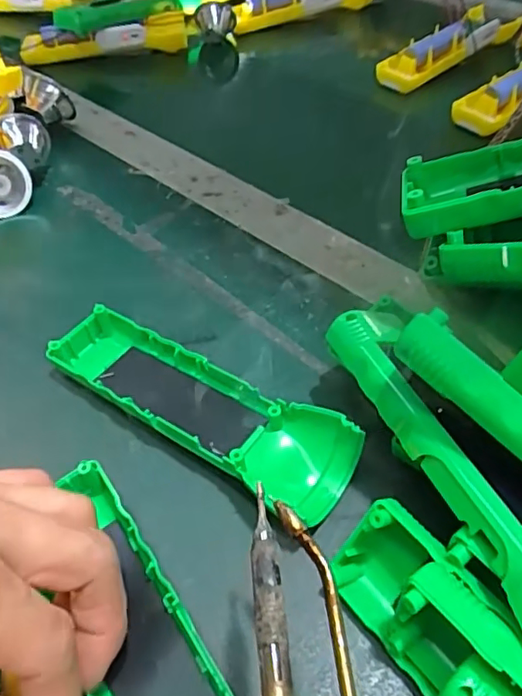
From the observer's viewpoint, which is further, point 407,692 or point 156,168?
point 156,168

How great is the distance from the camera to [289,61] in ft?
2.17

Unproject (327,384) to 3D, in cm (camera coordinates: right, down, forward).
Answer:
(3.5, 1.9, 30.4)

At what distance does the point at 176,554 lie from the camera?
245mm

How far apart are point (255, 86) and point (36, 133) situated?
0.33m

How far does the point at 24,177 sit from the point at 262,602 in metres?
0.35

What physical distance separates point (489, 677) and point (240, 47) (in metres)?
0.63

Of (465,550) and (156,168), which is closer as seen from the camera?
(465,550)

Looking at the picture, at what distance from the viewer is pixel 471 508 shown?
0.649ft

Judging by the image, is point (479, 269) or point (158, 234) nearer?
point (479, 269)

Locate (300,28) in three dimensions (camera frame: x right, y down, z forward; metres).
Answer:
(0.044, -0.357, 0.642)

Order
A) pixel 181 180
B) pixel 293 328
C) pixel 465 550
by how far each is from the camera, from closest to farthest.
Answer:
pixel 465 550
pixel 293 328
pixel 181 180

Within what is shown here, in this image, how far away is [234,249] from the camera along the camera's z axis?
0.38 m

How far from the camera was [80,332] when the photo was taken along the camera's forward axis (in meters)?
0.32

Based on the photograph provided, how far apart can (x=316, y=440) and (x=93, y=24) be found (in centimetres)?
48.6

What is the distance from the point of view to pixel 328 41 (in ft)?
2.16

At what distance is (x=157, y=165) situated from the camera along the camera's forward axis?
1.427ft

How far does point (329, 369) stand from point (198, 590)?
0.13 meters

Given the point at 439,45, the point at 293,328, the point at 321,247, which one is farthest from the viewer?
the point at 439,45

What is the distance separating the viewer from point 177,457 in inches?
10.83

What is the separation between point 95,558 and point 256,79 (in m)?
0.61

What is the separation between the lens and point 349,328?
0.854 ft

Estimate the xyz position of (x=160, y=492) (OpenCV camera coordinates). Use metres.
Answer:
(-0.046, 0.066, 0.263)
